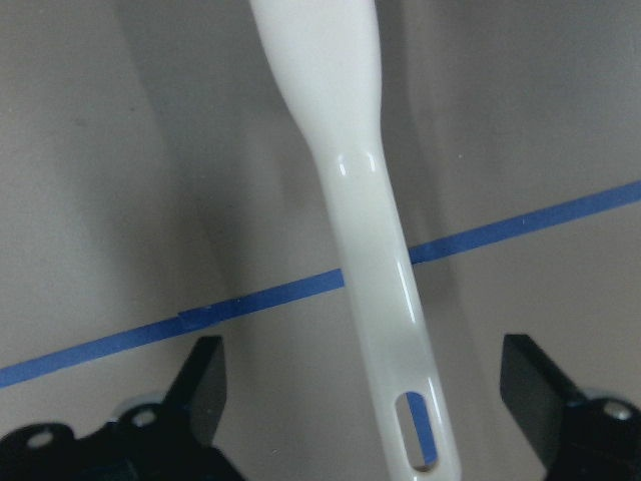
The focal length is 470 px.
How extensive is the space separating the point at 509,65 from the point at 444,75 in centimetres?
2.9

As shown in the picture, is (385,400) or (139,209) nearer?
(385,400)

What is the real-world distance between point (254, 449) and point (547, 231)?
192mm

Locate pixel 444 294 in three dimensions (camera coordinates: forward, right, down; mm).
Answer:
(235, 58, 28)

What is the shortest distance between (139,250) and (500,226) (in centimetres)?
17.3

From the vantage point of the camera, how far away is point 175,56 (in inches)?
7.79

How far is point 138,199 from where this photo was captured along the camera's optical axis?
215 millimetres

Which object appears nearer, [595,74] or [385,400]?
[385,400]

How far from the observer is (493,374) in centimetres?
25.0

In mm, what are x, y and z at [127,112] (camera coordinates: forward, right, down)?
(204, -87, -55)

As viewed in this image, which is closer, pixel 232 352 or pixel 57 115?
pixel 57 115

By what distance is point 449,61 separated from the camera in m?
0.20

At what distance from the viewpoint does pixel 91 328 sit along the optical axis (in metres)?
0.23

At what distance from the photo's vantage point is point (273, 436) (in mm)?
256

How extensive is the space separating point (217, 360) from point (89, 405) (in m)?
0.15

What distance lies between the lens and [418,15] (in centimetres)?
19.8

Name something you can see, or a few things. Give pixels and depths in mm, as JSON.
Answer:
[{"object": "white brush handle", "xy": [371, 200], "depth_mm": 159}]

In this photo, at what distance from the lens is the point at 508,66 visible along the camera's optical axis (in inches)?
8.11
